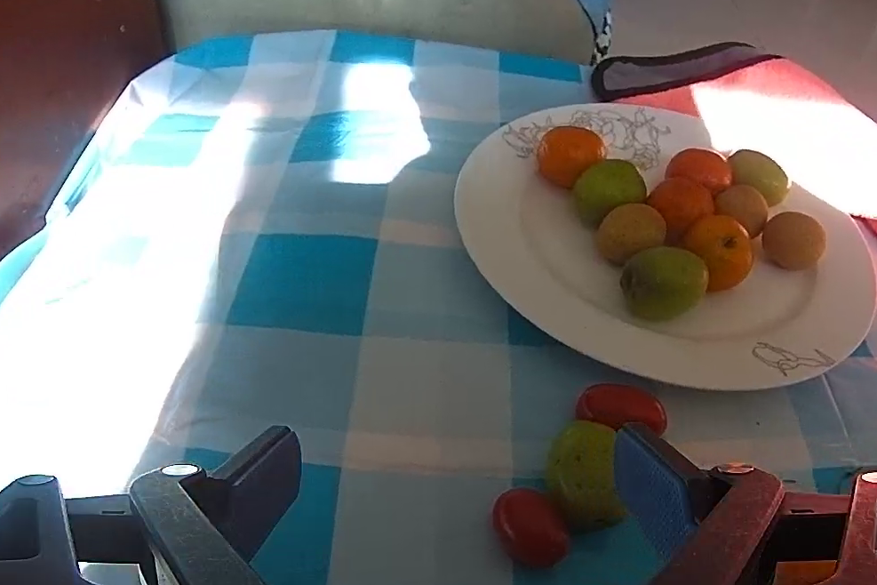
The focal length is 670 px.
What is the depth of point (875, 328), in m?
0.27
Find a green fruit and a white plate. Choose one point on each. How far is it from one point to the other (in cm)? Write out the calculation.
Green fruit: pixel (662, 283), depth ≈ 24.9 cm
White plate: pixel (780, 327), depth ≈ 25.5 cm
Gap in the image plane ≈ 5.9 cm
Depth gap = 25.5 - 24.9 = 0.6 cm
Distance = √(gap in the image plane² + depth gap²) = √(5.9² + 0.6²) = 5.9 cm
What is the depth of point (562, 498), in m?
0.19
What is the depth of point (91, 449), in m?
0.21
